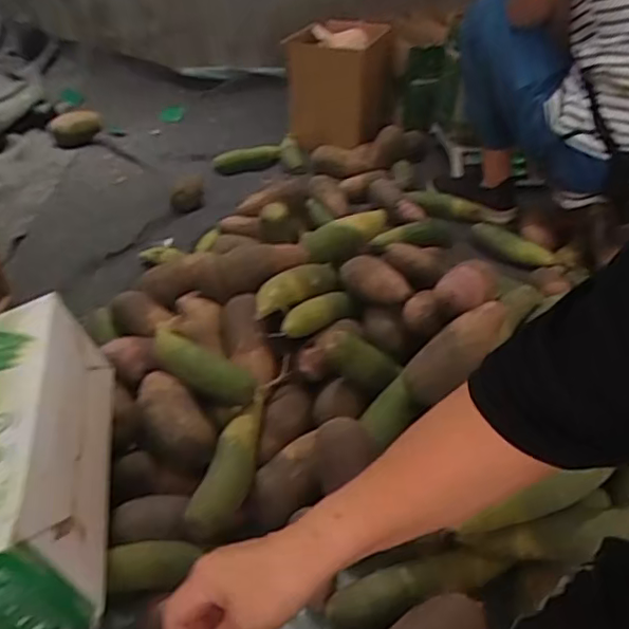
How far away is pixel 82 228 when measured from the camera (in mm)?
1444

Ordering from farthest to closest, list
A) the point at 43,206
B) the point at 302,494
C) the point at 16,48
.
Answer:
the point at 16,48
the point at 43,206
the point at 302,494

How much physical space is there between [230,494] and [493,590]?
315 millimetres

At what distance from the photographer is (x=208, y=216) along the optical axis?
1411 millimetres

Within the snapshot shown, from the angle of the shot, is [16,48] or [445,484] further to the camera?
[16,48]

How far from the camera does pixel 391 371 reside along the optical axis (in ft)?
2.889

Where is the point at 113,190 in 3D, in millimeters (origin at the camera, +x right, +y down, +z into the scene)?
(-523, -322, 1562)

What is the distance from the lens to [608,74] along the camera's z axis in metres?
1.033

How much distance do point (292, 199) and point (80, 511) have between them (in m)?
0.902

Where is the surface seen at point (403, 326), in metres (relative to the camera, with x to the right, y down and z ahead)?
(0.131, 0.017, 0.882)

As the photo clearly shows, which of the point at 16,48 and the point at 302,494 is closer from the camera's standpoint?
the point at 302,494

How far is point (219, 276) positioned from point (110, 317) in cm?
18.3

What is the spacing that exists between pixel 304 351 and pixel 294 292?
92 millimetres

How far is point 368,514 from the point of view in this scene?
385 mm

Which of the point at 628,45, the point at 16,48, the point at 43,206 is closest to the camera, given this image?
the point at 628,45

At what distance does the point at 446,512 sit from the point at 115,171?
1481 millimetres

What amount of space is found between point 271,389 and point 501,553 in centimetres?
37.2

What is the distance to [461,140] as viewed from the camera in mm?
1575

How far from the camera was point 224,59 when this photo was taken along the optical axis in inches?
89.97

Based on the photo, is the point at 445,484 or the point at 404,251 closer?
the point at 445,484

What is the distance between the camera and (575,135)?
1.058 m

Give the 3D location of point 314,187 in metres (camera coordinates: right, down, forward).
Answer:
(0.000, -0.296, 1.396)

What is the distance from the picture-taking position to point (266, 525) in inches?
30.44
